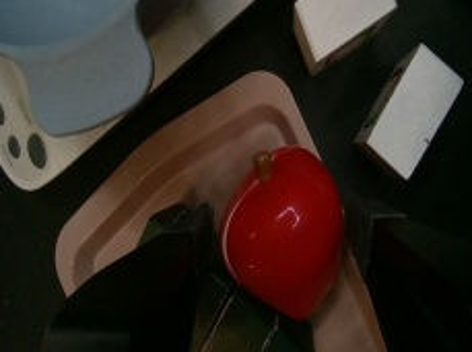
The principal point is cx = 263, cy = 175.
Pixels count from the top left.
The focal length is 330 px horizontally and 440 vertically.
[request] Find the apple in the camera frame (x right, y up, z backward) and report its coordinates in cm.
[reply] (0.8, -1.5, -12.1)
